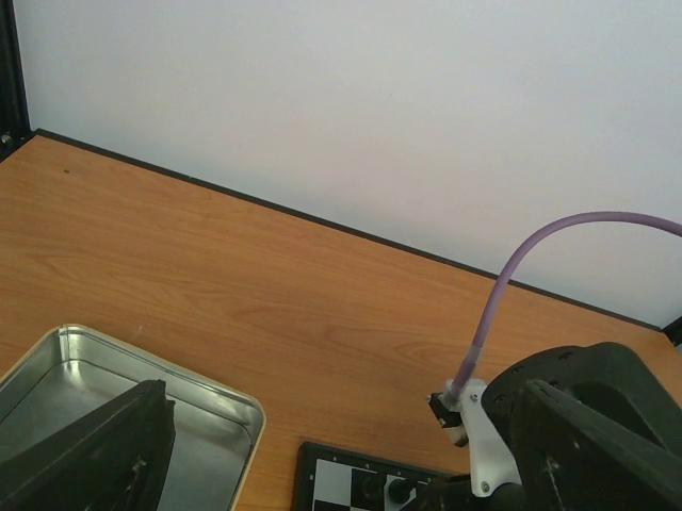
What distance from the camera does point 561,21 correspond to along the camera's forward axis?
47.7cm

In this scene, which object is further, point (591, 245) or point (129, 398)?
point (591, 245)

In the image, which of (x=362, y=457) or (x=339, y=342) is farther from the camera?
(x=339, y=342)

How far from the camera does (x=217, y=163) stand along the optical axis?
2.008ft

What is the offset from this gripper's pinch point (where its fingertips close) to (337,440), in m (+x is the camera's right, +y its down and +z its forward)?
(-0.002, 0.142, 0.305)

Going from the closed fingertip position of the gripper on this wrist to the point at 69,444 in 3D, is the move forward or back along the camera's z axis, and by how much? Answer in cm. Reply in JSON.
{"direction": "back", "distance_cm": 3.0}

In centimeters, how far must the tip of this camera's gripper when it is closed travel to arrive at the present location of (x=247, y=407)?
27.7

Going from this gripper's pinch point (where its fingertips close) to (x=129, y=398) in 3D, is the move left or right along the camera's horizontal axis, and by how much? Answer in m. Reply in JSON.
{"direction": "left", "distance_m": 0.043}

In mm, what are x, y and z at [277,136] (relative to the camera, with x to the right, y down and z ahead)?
(-84, -168, 583)

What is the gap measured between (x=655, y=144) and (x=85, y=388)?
29.47 inches

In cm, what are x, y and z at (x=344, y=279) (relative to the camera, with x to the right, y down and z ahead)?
(1.0, 3.1, 56.7)

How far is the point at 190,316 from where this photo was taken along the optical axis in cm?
43.7

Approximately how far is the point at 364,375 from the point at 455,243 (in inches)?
13.06

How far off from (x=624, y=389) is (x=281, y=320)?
14.26 inches

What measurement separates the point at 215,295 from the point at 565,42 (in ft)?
1.67

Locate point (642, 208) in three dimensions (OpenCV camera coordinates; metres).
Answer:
(0.481, -0.077, 0.651)

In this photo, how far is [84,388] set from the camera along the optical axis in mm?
350

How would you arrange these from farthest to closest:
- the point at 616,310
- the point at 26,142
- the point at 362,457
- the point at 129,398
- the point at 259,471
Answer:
the point at 616,310, the point at 26,142, the point at 362,457, the point at 259,471, the point at 129,398

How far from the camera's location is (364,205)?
0.66 m

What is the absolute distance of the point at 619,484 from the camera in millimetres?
63

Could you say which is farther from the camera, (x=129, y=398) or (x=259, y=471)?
(x=259, y=471)

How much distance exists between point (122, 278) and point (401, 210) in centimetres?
40.9

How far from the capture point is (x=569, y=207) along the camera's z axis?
65.1 cm

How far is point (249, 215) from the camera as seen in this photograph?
59.1cm

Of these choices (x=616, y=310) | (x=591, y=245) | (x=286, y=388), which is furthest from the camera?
(x=616, y=310)

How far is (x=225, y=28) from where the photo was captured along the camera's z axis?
19.32 inches

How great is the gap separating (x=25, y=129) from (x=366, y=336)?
1.791 ft
